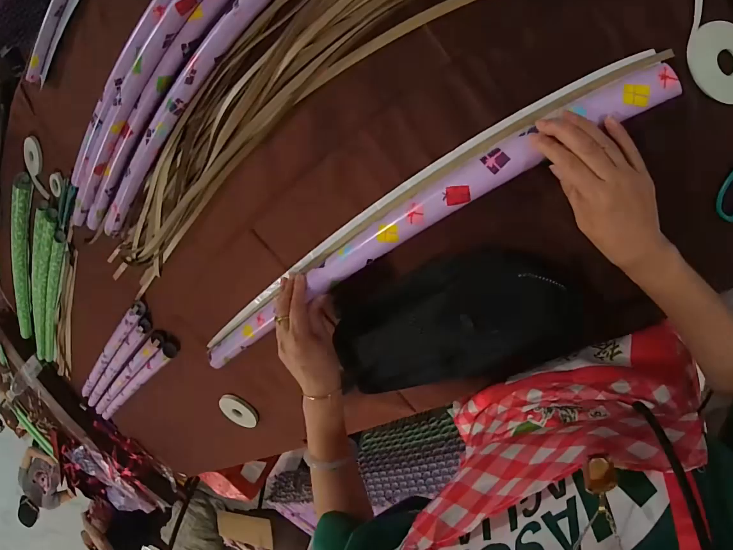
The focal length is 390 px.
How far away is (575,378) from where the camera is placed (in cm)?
35.8

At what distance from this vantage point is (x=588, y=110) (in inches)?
10.53

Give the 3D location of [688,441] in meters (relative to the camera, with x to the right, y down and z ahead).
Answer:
(0.202, 0.105, 0.170)

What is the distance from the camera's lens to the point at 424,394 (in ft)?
1.709

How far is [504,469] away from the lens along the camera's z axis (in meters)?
0.254

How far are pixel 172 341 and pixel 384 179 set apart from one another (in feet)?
1.681

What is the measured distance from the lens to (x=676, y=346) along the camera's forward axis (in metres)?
0.342

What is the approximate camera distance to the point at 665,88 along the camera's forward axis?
22.5 centimetres

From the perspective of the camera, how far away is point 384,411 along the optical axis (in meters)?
0.566

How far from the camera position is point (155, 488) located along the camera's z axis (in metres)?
1.798

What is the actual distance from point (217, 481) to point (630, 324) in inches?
84.10

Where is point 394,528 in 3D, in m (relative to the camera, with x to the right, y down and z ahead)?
(0.014, 0.214, 0.284)

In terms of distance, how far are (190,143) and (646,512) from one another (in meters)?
0.529

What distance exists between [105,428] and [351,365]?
1166 mm

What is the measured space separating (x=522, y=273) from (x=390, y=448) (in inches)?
37.29

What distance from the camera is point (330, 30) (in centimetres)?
31.1

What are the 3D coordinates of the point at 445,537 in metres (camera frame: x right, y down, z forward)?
(0.046, 0.179, 0.221)
